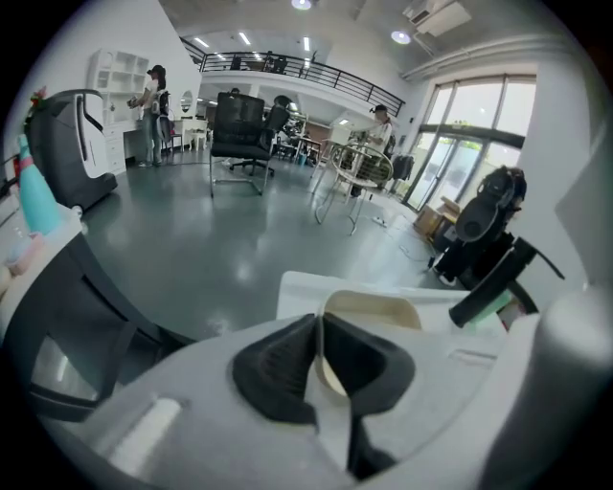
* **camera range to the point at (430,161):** 2.924 m
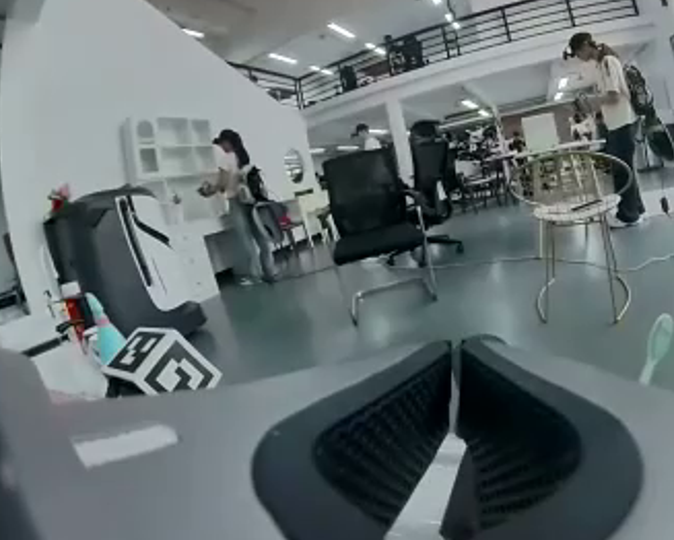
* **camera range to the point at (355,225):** 1.894 m
